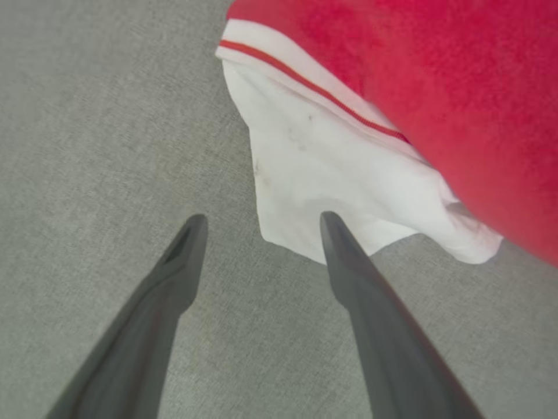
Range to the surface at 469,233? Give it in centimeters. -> 12.6 cm
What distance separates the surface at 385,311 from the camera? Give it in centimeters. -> 6.6 cm
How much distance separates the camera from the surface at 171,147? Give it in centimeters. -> 16.0 cm
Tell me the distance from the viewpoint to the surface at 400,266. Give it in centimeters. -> 15.3 cm
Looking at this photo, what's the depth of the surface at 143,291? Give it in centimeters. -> 7.1 cm
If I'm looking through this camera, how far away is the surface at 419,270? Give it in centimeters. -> 15.3 cm
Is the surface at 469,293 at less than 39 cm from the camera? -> Yep
